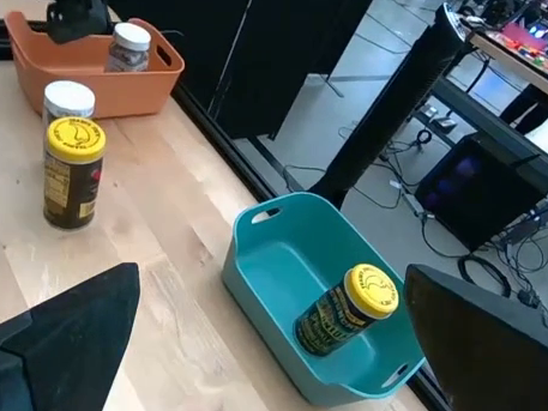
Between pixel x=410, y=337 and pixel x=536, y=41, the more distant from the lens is pixel x=536, y=41.
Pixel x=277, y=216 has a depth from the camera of 44 cm.
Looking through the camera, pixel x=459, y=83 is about 293 cm away.
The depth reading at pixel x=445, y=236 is 231 cm.
